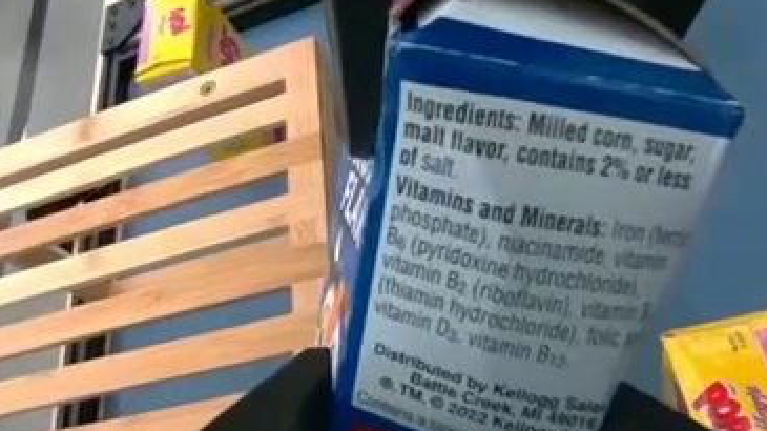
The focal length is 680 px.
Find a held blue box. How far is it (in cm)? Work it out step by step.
Position in the image: (539, 253)
Opposite edges: (348, 284), (634, 346)
Size in the image = sqrt((634 - 348)^2 + (346 - 284)^2) = 293 px
Physical size ≈ 3.2 cm
Depth = focal length * physical size / size in the image = 680 * 3.2 / 293 = 7.4 cm
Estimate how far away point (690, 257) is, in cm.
37.9
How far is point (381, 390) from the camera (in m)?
0.08
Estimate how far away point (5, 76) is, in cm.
228.5
